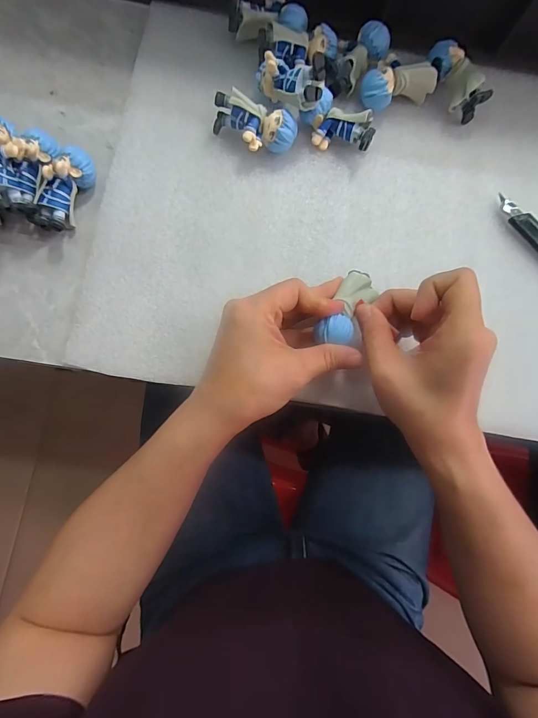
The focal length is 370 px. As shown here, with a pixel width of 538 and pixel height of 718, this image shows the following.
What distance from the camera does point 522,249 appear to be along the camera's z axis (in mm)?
306

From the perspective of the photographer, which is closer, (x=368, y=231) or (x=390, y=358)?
(x=390, y=358)

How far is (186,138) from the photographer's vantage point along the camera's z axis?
30.0 centimetres

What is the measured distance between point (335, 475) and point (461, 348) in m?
0.336

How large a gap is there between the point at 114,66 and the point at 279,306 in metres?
0.265

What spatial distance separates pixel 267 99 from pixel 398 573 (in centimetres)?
50.1

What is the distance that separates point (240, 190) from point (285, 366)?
0.519 feet

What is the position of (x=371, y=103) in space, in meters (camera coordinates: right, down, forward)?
(0.083, -0.206, 0.301)

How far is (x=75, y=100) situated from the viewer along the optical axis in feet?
0.999

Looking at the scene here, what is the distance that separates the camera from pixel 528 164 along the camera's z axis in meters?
0.320

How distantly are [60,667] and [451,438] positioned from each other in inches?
10.81

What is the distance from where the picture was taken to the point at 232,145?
30.2cm

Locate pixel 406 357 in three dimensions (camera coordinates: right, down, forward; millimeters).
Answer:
(82, -1, 224)

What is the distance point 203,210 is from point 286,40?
0.146m

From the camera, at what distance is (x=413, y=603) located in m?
0.436

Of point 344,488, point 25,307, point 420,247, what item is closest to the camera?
point 25,307

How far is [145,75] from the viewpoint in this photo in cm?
30.4

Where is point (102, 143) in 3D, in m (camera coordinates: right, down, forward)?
(-0.134, -0.174, 0.302)

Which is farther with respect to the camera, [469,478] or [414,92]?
[414,92]

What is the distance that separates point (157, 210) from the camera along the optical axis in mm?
289

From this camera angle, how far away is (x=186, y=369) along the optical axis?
0.275 meters

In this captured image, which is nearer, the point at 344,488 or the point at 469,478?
the point at 469,478

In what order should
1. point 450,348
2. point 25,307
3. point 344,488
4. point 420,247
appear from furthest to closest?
point 344,488 > point 420,247 > point 25,307 > point 450,348
